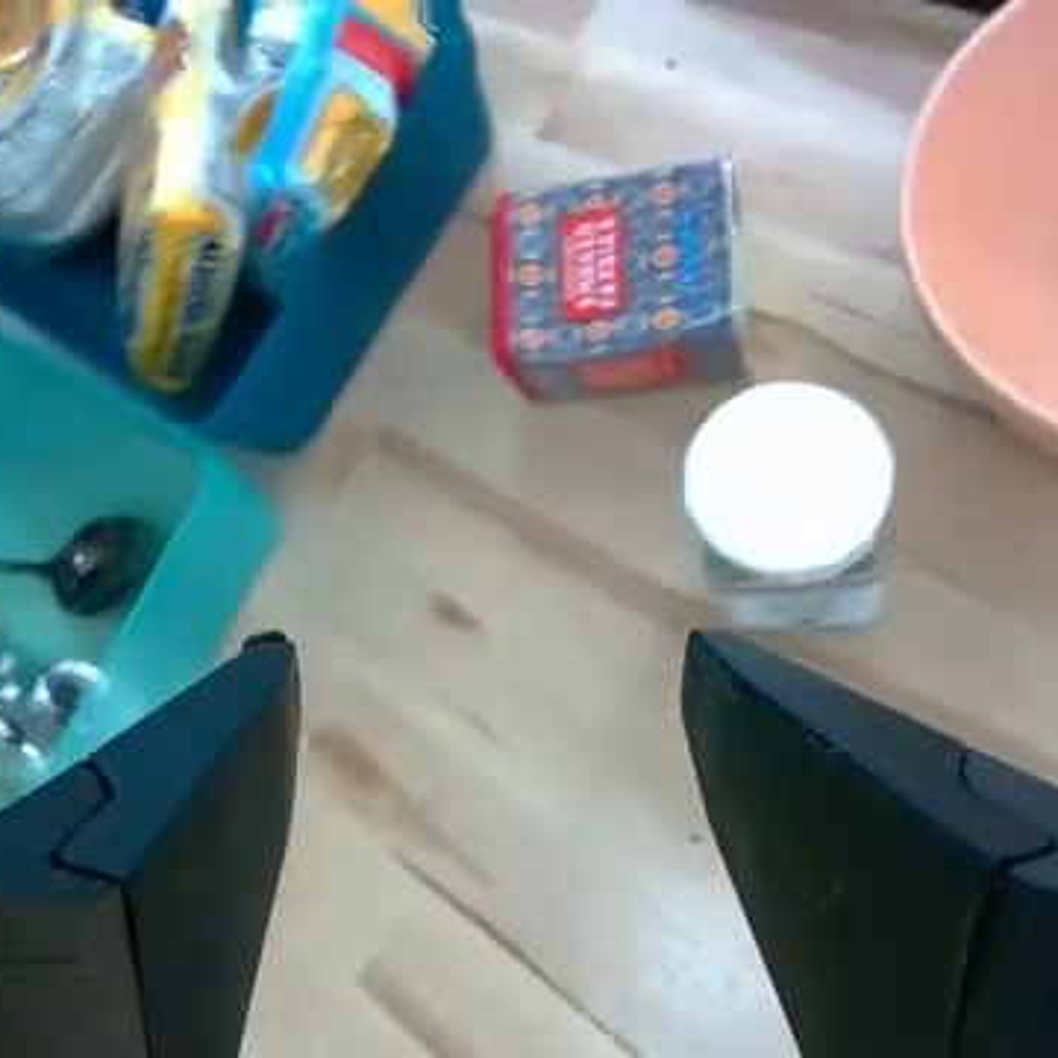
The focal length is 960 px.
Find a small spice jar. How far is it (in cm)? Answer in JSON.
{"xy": [789, 474], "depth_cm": 21.6}
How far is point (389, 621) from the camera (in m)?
0.36
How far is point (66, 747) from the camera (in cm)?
34.7
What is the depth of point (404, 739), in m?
0.35
